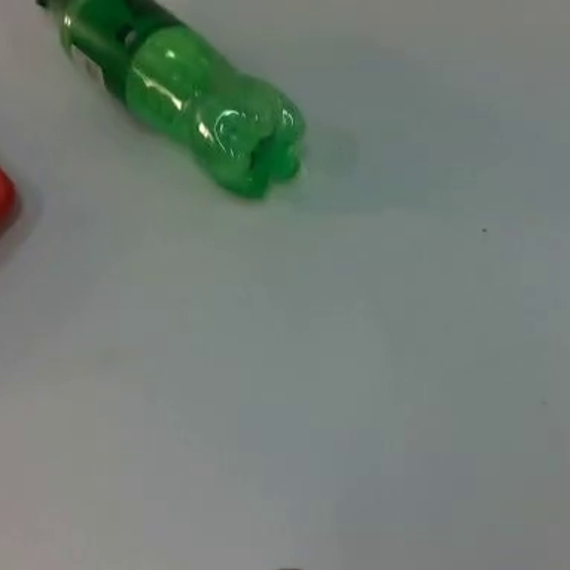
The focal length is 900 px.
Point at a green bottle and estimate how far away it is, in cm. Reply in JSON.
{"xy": [243, 130], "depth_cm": 48.4}
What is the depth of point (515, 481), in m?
0.416
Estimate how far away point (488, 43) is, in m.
0.578
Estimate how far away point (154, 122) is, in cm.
52.7
